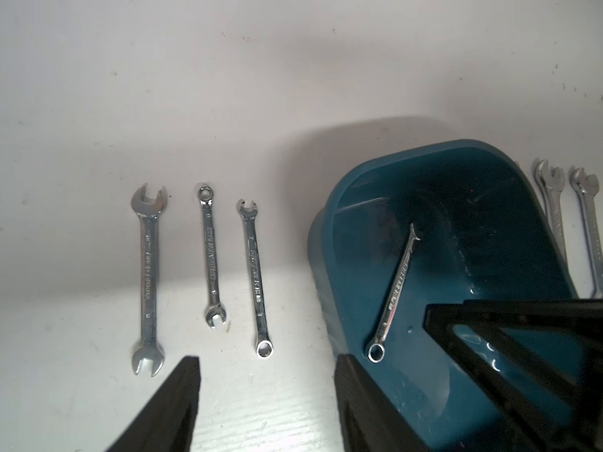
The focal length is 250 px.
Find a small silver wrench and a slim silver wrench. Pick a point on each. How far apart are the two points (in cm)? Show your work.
Small silver wrench: pixel (375, 347), depth ≈ 19.9 cm
Slim silver wrench: pixel (214, 309), depth ≈ 18.5 cm
Gap across the image ≈ 12.8 cm
Depth gap = 19.9 − 18.5 = 1.4 cm
Straight-line distance = √(gap across the image² + depth gap²) = √(12.8² + 1.4²) = 12.9 cm
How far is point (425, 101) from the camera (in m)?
0.258
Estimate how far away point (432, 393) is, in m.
0.203
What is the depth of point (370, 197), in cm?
22.0
